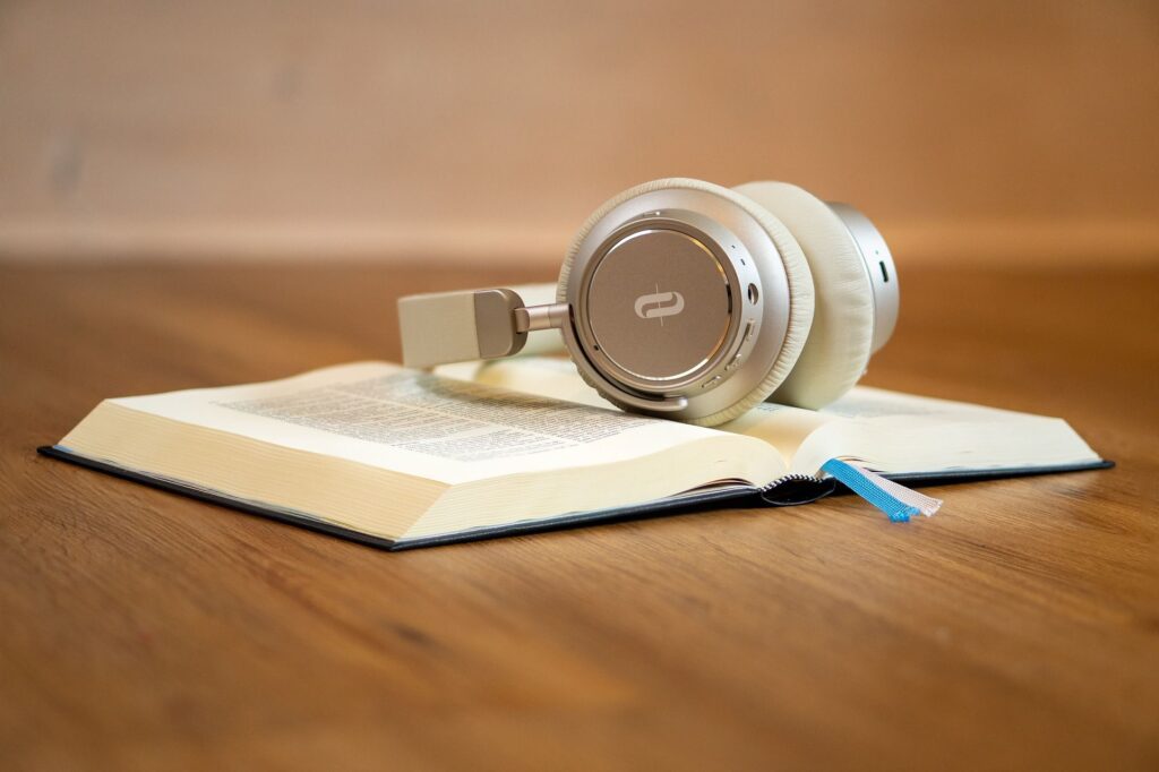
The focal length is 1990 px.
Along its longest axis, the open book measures 0.317 m.
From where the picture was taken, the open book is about 0.583 m away.
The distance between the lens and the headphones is 0.615 m.
